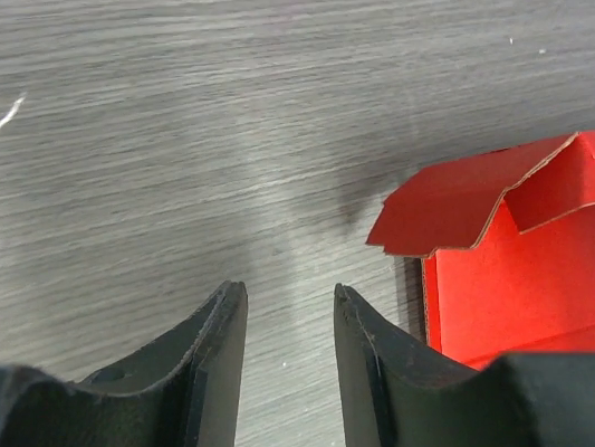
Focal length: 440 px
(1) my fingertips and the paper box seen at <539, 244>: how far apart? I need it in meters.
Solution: The paper box seen at <539, 244> is 0.166 metres away.
